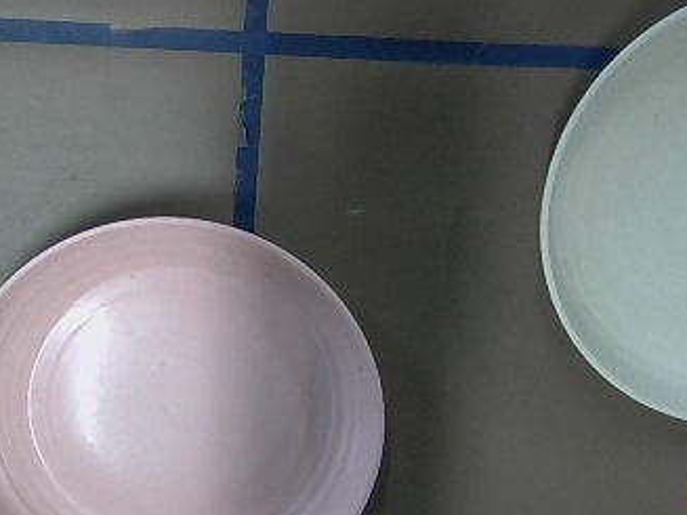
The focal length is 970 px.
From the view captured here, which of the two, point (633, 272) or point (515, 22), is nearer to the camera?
point (515, 22)

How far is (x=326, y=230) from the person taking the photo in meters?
0.46

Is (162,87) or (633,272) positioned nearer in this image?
(162,87)

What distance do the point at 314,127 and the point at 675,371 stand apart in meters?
0.21

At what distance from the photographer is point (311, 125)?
446 millimetres

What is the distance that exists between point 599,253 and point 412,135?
104 millimetres

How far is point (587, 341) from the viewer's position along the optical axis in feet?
1.53

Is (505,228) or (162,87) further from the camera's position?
(505,228)

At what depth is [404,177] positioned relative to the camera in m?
0.46

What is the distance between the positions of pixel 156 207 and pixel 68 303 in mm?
62

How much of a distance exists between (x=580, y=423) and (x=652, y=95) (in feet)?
0.53

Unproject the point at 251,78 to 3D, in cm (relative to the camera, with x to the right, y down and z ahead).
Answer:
(-4.2, -8.1, 43.7)

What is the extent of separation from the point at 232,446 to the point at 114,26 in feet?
0.68

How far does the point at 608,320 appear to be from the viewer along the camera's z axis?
0.48 m

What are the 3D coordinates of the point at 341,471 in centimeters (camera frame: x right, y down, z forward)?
(-0.1, 10.3, 47.4)

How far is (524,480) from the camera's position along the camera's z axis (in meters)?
0.50

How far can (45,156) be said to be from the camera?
0.43 m

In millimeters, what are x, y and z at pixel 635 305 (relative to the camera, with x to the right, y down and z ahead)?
(137, 23, 480)

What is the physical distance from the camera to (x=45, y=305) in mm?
443

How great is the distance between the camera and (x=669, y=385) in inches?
19.04

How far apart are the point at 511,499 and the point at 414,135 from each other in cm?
19.3
